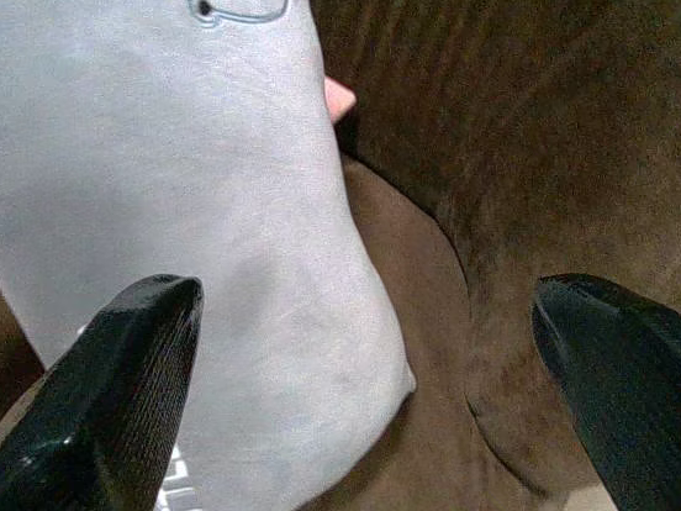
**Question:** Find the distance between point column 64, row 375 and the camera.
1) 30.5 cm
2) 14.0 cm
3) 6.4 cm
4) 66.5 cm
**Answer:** 3

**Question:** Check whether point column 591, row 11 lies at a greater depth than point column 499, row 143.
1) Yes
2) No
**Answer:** 2

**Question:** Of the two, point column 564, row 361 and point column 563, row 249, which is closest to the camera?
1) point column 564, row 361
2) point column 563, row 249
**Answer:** 1

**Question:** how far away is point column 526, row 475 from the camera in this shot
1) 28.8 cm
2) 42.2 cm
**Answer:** 2

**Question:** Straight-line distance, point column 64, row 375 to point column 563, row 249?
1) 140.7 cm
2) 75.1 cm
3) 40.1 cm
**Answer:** 3

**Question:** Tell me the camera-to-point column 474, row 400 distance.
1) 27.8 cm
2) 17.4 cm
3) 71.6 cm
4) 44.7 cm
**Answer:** 4

